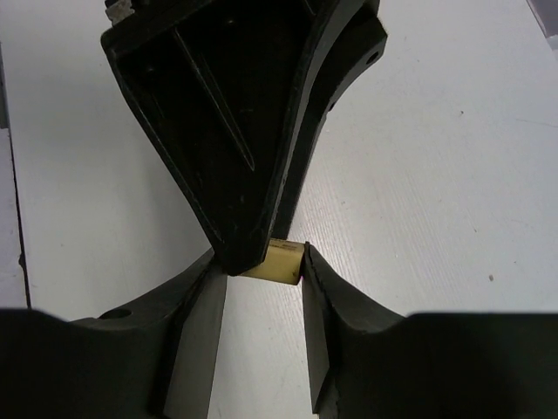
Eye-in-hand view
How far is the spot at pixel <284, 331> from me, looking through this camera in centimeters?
35.1 centimetres

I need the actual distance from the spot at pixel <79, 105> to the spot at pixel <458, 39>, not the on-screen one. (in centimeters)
49.3 centimetres

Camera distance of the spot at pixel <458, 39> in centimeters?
46.0 centimetres

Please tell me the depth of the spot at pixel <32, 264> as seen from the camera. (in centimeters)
34.6 centimetres

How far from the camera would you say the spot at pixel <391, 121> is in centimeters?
42.1 centimetres

